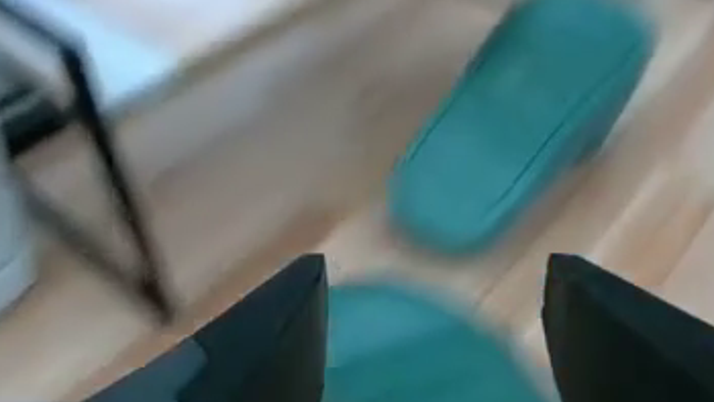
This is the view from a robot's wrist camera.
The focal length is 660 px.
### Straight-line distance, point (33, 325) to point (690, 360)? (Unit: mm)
I'd say 386 mm.

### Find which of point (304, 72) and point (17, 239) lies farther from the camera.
Farther: point (304, 72)

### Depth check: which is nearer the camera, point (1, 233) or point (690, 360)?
Point (690, 360) is closer to the camera.

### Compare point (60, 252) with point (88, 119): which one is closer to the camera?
Point (88, 119), it seems.

